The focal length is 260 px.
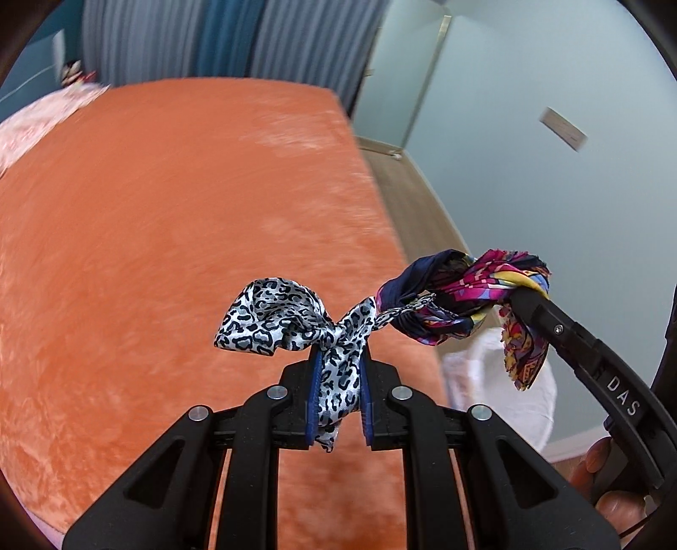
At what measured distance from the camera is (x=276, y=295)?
113mm

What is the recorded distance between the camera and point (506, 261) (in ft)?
0.464

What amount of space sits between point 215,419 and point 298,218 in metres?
0.425

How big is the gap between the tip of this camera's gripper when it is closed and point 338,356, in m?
0.026

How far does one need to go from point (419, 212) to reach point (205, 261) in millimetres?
1419

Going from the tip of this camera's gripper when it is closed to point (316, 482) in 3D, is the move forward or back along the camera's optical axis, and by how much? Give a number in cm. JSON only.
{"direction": "forward", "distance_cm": 8.7}

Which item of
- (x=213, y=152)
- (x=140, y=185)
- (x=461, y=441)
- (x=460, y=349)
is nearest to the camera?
(x=461, y=441)

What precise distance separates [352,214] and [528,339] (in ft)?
1.393

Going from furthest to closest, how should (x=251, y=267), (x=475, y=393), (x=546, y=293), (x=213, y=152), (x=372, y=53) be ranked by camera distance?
(x=372, y=53)
(x=213, y=152)
(x=251, y=267)
(x=475, y=393)
(x=546, y=293)

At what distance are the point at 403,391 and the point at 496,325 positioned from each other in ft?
4.136

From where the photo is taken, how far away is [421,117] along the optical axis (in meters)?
1.705

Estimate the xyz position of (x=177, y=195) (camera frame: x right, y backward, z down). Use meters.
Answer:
(-0.315, -0.419, -0.153)

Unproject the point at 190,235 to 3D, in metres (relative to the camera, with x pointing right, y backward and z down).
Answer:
(-0.244, -0.375, -0.064)

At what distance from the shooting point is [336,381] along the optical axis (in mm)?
99

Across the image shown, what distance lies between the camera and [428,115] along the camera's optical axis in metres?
1.617

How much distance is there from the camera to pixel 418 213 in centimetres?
152.8

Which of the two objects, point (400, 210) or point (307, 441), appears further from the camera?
point (400, 210)

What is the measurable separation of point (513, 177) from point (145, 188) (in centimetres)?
141.3

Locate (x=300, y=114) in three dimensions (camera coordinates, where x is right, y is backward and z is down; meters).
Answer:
(-0.140, -0.803, -0.576)

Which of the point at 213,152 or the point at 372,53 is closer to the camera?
the point at 213,152

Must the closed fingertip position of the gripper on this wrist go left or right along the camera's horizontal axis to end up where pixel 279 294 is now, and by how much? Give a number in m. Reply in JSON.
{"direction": "left", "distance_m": 0.026}

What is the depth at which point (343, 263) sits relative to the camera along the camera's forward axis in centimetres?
42.5

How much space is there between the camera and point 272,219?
44.2cm

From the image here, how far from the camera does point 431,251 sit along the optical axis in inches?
52.72

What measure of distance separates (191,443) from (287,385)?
41mm

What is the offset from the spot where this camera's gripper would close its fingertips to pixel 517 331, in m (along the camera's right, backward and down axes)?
(0.116, -0.008, 0.003)
